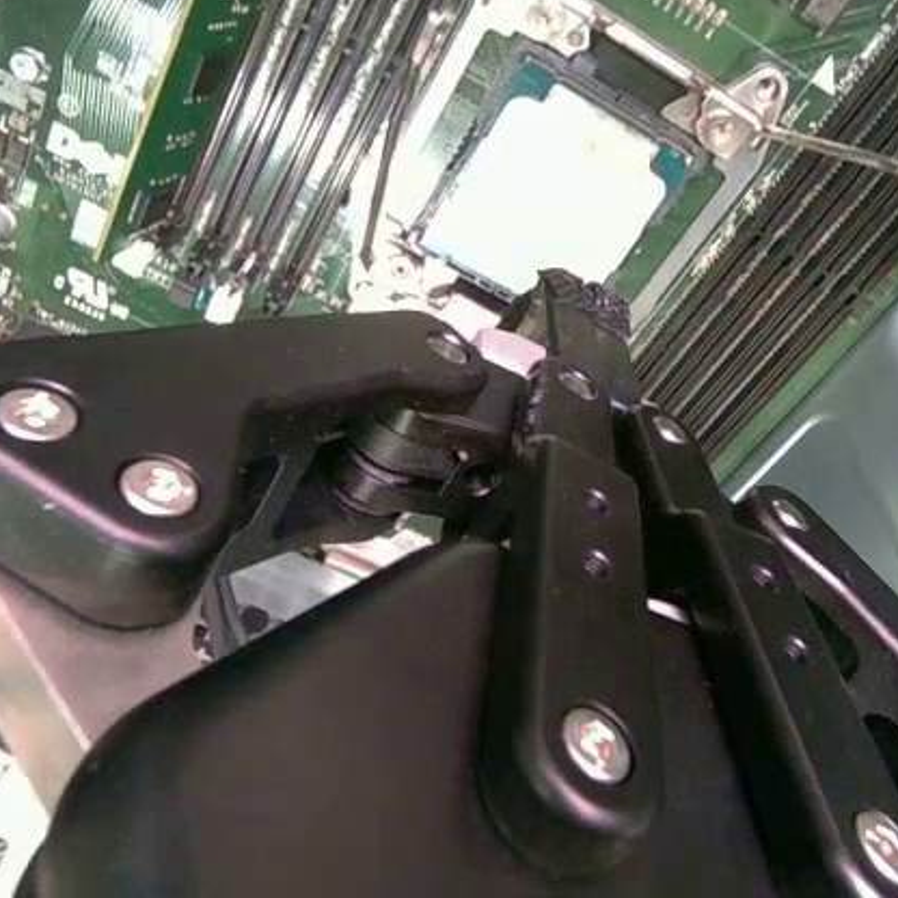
is the cpu over 4 inches wide
1: Yes
2: No
2
How much distance separates the camera from the cpu?
1: 4.1 inches
2: 7.8 inches
2
